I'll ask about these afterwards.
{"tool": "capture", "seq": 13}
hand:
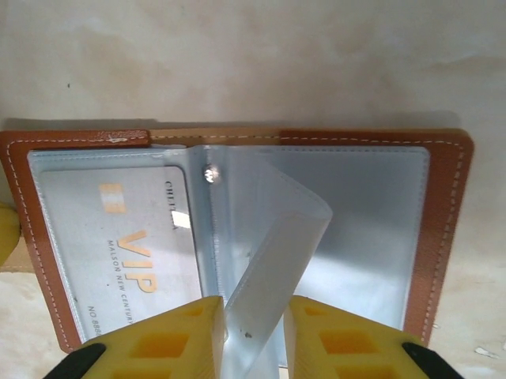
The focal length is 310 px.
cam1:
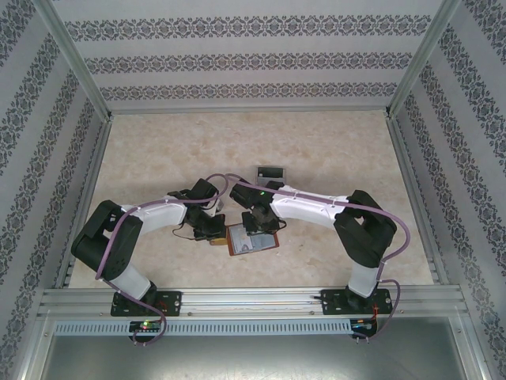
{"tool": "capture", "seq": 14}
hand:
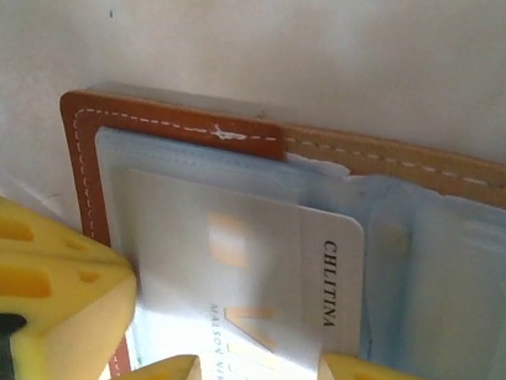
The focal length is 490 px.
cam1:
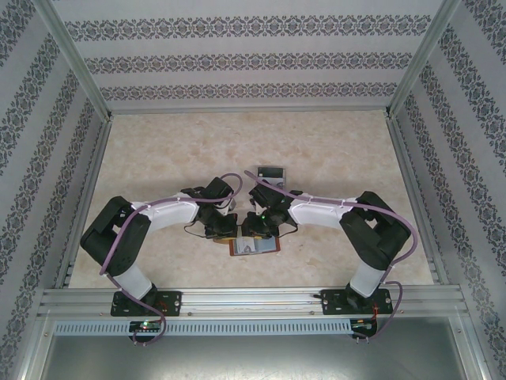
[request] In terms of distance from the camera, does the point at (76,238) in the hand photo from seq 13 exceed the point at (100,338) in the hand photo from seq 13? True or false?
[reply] True
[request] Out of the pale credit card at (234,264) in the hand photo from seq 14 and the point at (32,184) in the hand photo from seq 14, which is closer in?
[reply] The pale credit card at (234,264) in the hand photo from seq 14
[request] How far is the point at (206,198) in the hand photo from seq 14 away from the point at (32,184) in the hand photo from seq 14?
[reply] 69 mm
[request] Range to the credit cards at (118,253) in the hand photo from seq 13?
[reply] 117 mm
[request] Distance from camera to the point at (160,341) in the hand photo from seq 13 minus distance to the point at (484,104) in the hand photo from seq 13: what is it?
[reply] -23 mm
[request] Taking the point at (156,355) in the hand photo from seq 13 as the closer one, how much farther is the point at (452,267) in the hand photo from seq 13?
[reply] 44 mm
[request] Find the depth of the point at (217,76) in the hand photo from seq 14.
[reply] 91 mm
